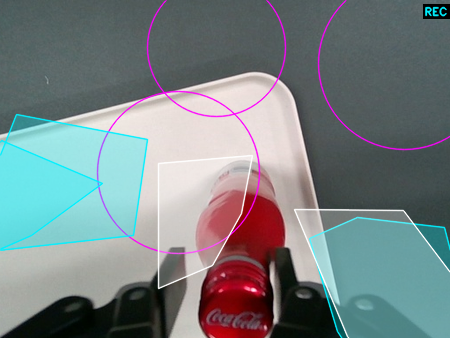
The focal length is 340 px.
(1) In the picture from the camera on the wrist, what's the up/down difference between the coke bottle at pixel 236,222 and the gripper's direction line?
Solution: 0.6 inches up
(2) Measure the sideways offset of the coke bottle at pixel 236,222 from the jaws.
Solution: 0.2 inches right
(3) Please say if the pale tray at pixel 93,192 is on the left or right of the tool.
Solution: left
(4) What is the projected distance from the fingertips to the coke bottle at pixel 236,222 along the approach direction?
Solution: 0.5 inches
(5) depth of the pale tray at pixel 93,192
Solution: 11.8 inches
